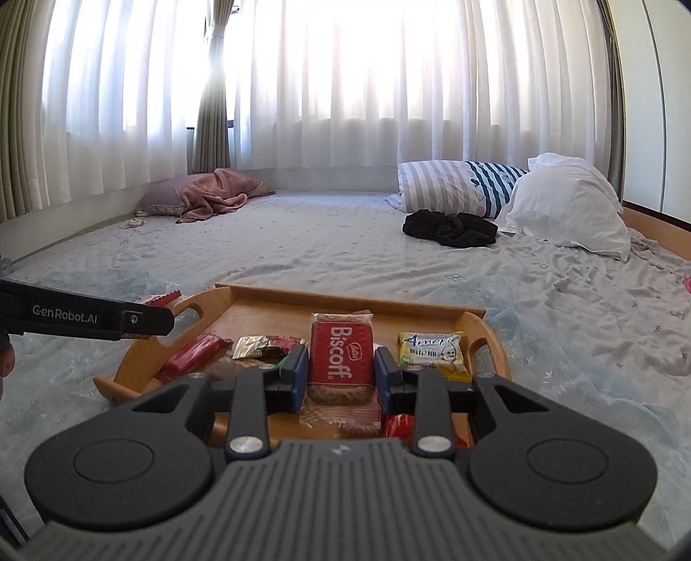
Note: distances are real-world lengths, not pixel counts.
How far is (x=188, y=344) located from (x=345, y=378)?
0.792 feet

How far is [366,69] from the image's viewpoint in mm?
1459

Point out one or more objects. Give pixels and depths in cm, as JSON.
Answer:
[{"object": "olive drape", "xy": [212, 108], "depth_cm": 151.3}]

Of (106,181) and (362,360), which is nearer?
(362,360)

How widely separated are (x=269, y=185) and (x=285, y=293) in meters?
1.435

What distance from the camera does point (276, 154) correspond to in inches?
67.69

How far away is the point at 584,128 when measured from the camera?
1253 millimetres

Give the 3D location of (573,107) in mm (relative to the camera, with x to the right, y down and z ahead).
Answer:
(1256, -914, 1231)

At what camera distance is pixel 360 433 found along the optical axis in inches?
8.74

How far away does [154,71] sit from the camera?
3.713 ft

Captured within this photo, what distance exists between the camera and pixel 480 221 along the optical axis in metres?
0.829

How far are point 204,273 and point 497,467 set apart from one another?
0.593 m

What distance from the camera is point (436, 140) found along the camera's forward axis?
1506 mm

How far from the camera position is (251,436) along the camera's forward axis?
0.197ft

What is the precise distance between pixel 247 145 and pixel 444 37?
4.159 ft

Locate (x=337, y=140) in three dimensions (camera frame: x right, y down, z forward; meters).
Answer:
(-0.027, -0.723, 1.618)

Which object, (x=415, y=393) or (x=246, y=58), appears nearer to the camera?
(x=415, y=393)

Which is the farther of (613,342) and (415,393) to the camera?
(613,342)
